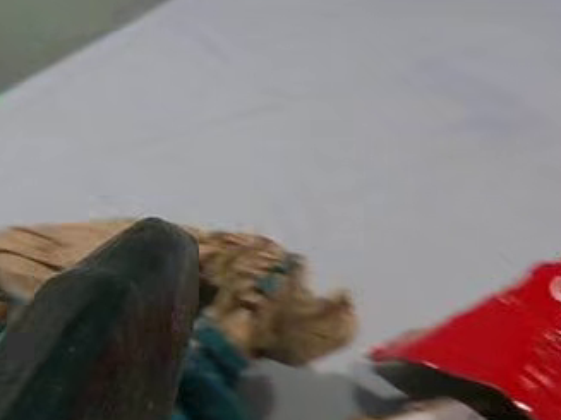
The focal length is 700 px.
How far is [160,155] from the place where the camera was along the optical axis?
336 millimetres

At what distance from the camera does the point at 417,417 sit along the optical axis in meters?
0.163

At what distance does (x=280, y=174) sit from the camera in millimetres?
310

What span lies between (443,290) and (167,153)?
0.163 m

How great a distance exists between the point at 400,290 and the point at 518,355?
2.87 inches

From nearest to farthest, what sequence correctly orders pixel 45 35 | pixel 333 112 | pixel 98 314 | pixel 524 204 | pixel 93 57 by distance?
pixel 98 314, pixel 524 204, pixel 333 112, pixel 93 57, pixel 45 35

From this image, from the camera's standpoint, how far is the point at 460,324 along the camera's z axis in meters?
0.174

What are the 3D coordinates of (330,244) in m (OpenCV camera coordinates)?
(0.018, 0.013, 0.256)

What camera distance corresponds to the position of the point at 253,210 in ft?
0.930

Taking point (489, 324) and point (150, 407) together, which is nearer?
point (150, 407)

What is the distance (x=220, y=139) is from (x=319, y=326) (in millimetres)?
199

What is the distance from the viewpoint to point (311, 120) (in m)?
0.360

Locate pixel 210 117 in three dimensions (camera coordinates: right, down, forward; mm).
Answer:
(-37, -49, 374)

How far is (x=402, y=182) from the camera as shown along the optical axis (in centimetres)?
29.6

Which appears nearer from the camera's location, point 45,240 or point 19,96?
point 45,240

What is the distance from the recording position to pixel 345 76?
0.417 meters

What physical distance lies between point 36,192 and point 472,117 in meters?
0.210

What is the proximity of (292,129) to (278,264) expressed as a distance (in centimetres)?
20.1

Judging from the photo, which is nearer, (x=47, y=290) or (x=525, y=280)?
(x=47, y=290)

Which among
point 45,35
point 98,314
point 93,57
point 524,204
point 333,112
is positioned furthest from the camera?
point 45,35

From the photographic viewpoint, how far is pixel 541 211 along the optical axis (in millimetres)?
266

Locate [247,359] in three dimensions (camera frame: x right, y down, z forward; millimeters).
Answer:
(-7, 32, 149)

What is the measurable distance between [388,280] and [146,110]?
0.203 metres
